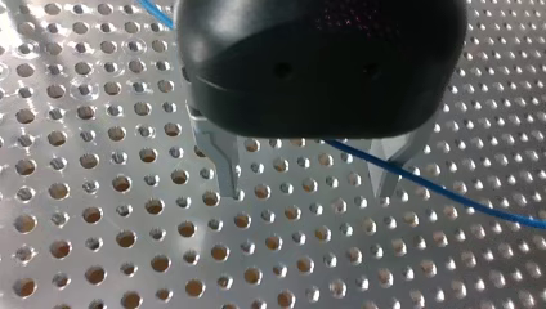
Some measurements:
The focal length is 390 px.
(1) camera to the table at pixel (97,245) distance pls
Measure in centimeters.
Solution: 18.6
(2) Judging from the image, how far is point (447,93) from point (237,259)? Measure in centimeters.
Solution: 19.1
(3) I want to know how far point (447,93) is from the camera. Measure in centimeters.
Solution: 27.9
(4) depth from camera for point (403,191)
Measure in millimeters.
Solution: 237
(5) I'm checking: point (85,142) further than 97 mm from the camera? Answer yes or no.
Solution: Yes
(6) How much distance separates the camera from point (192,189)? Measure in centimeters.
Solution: 20.5
